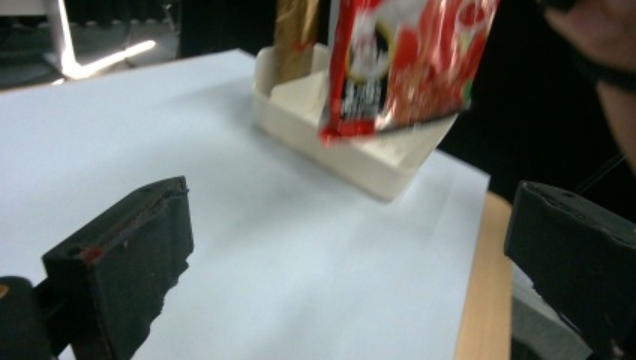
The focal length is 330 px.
As seen in the photo, which lies farther from the camera: the spot at 215,237 or the tray at pixel 353,153?
tray at pixel 353,153
distance from camera to the spot at 359,60, in millimetres? Number only.
208
how far between the tray at pixel 353,153 and the spot at 359,60
(in millimetres) Number only.
160
Distance of the spot at 249,119 from the lens, in millimetres? Number only.
441
How much distance separates the camera from the spot at 480,315, in millimetres? Number only.
315
